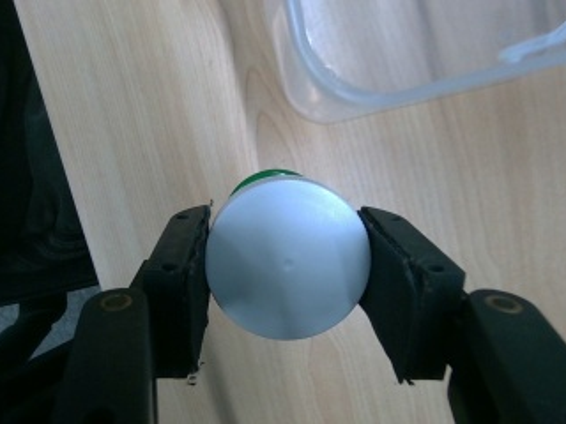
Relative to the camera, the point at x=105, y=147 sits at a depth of 23.9 centimeters.
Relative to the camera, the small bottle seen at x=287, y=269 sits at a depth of 8.9 centimeters.
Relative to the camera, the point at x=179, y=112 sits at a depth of 24.2 centimeters.
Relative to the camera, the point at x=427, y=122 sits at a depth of 26.1 centimeters.
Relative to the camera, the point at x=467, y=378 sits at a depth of 7.0 centimeters.
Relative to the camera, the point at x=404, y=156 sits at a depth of 26.2 centimeters.
